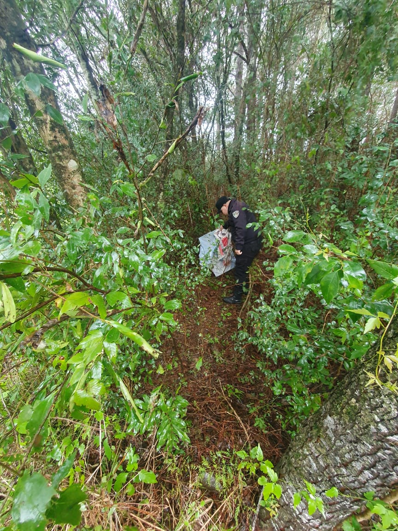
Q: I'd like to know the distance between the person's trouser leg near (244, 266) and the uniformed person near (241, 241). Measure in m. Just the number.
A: 0.38
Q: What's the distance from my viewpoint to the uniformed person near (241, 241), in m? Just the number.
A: 3.63
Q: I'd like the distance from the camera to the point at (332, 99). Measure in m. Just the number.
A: 3.47
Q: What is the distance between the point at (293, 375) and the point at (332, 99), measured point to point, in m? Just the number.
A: 3.59
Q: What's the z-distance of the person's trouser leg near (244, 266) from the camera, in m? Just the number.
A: 3.75
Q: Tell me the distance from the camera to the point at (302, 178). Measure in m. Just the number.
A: 3.74
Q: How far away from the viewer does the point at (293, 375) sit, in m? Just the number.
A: 2.10
